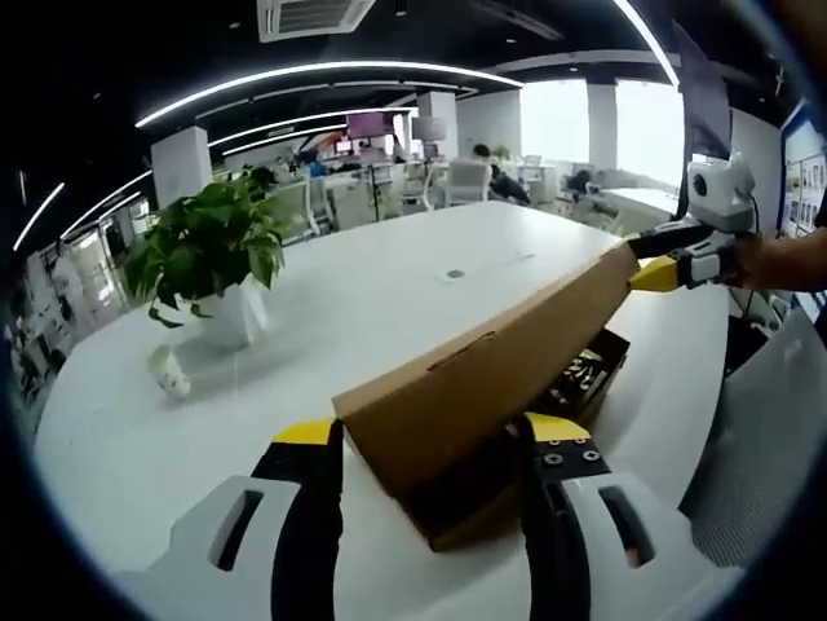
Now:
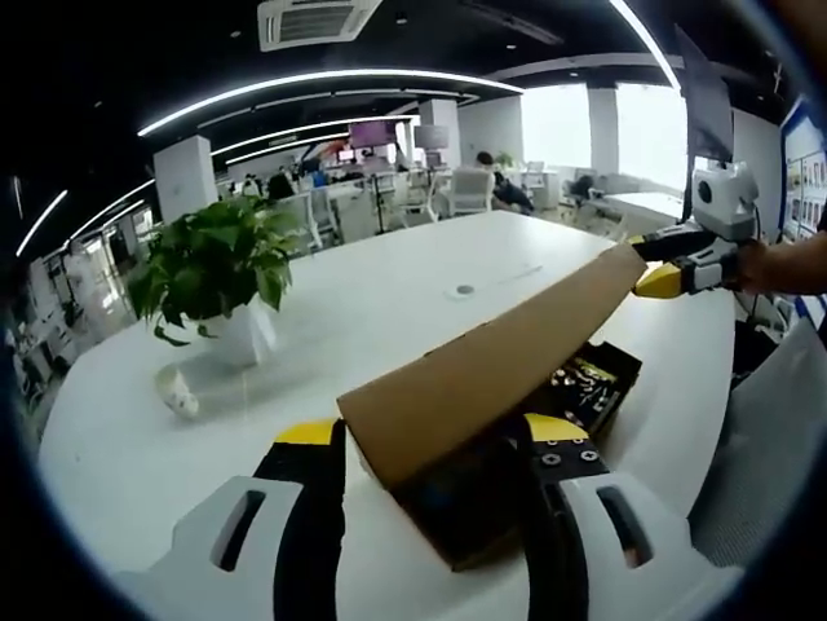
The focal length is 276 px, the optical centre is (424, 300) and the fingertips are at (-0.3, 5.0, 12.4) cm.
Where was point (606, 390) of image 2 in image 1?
[592, 369]
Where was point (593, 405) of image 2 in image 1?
[580, 384]
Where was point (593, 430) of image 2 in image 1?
[579, 407]
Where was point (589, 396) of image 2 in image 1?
[576, 375]
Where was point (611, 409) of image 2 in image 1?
[598, 388]
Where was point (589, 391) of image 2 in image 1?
[576, 370]
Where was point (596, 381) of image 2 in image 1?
[582, 359]
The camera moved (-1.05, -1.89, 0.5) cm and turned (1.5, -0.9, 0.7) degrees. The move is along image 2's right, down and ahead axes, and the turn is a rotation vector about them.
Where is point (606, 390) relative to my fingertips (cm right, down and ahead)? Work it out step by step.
In image 1: (592, 369)
Lens distortion: too large to triangulate
Depth by eye ~ 24.2 cm
Right of the camera ~ 19.9 cm
Down from the camera ~ 9.8 cm
Offset = (right, down, depth) - fingertips = (19.9, 9.8, 24.2) - (-0.3, 5.0, 12.4) = (20.2, 4.8, 11.8) cm
Would the fingertips close on that exact spot? no
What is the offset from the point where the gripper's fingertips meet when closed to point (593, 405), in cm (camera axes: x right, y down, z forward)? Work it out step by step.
In image 1: (580, 384)
Lens distortion: too large to triangulate
Depth by eye ~ 23.0 cm
Right of the camera ~ 17.4 cm
Down from the camera ~ 10.8 cm
Offset = (right, down, depth) - fingertips = (17.4, 10.8, 23.0) - (-0.3, 5.0, 12.4) = (17.7, 5.8, 10.6) cm
Would the fingertips close on that exact spot? no
